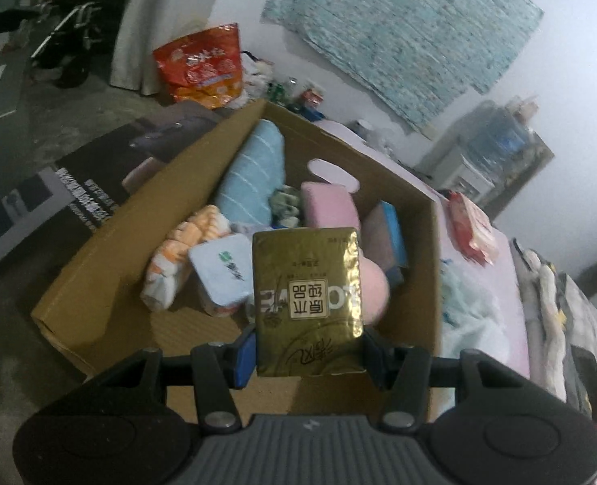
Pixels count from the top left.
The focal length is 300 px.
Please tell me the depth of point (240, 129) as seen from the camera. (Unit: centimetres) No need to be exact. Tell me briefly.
In camera coordinates, point (240, 129) has a depth of 35 cm.
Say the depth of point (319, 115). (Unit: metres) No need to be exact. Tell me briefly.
In camera coordinates, point (319, 115) has a depth of 1.65 m.
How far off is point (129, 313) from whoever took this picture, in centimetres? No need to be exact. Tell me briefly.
Point (129, 313) has a depth from the camera of 25 cm.
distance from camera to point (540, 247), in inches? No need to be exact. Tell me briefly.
Point (540, 247) sits 66 in from the camera.
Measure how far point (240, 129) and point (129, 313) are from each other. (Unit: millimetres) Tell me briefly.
Between point (240, 129) and point (129, 313), the distance is 243 mm.
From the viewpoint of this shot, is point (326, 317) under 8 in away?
yep
